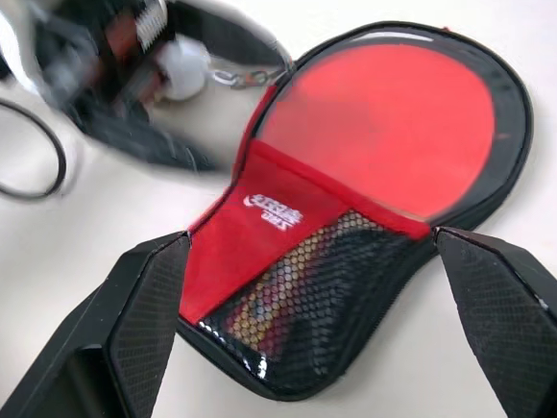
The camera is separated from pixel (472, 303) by 87mm.
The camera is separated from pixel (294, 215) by 225mm.
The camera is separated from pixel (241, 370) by 193mm.
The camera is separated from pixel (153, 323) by 75mm.
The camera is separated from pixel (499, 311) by 76mm.
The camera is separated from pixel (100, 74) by 164mm.
